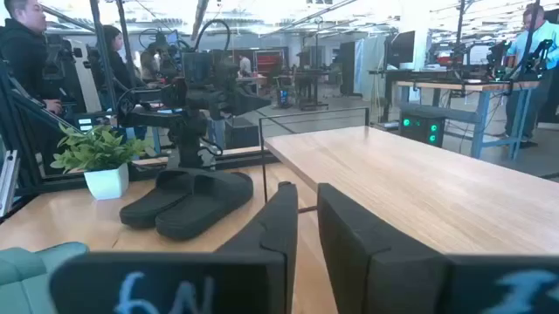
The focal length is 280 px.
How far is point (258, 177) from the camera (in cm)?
68.4
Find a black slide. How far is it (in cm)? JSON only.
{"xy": [173, 182], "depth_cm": 57.5}
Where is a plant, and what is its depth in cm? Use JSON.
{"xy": [98, 153], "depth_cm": 55.2}
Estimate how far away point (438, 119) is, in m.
3.083
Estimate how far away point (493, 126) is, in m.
2.959
